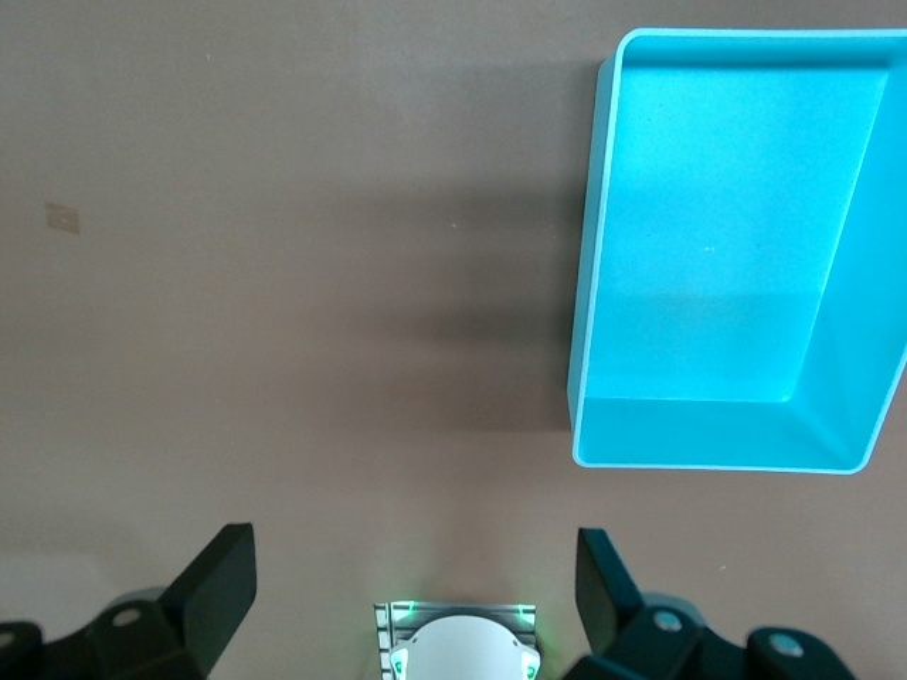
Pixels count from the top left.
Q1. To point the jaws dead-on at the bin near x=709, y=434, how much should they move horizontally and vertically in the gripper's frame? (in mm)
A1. 238 millimetres right / 59 millimetres down

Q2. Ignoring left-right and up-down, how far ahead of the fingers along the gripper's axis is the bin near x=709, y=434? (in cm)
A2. 31.5 centimetres

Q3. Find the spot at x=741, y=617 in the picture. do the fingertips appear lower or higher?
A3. higher

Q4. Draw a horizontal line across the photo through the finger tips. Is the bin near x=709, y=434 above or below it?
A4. above

